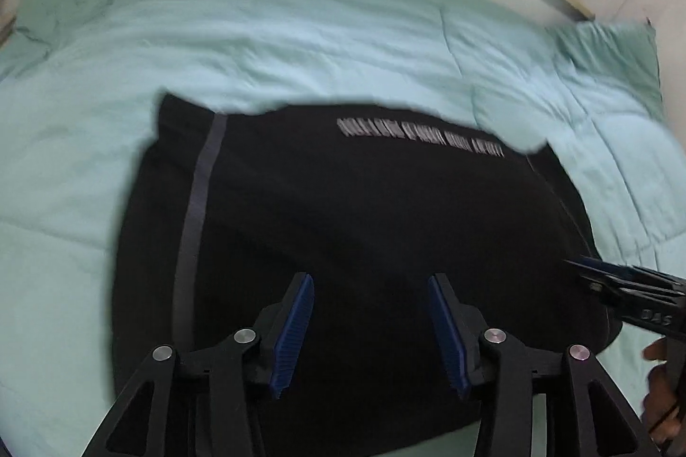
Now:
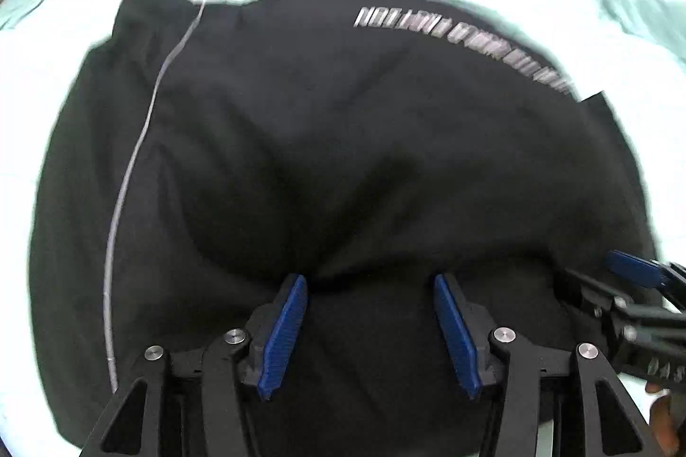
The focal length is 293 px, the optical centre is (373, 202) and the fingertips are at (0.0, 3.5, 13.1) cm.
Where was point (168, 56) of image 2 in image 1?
[200, 153]
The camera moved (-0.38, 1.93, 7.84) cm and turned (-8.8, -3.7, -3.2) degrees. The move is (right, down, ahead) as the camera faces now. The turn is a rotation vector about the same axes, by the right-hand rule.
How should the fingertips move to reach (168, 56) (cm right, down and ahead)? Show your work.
In image 1: (200, 153)
Lens distortion: too large to triangulate
Depth by eye ≈ 15.0 cm
Right of the camera ≈ -14.6 cm
Down from the camera ≈ -10.4 cm
From the fingertips = (right, down, depth) - fingertips = (-14.6, -10.4, 15.0) - (0.0, 3.5, 13.1) = (-14.6, -13.9, 1.9) cm
Between the fingers? no
